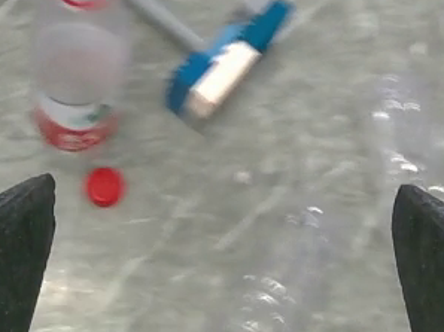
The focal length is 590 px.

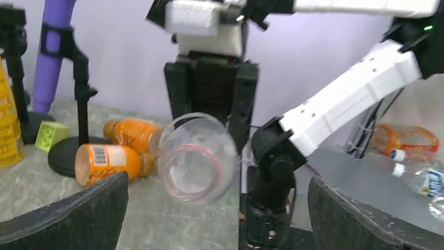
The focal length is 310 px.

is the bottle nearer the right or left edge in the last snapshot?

left

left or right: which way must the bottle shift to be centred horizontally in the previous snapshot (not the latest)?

right

